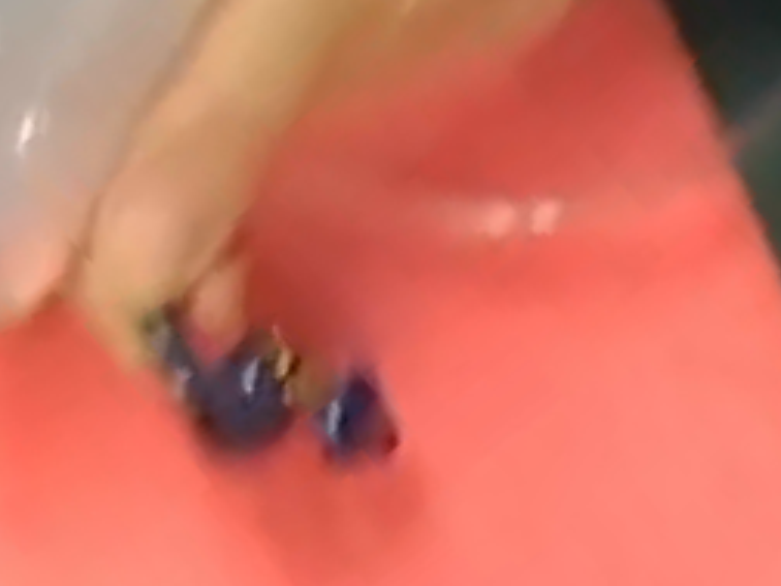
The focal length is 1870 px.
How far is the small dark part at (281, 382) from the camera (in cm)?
26.9
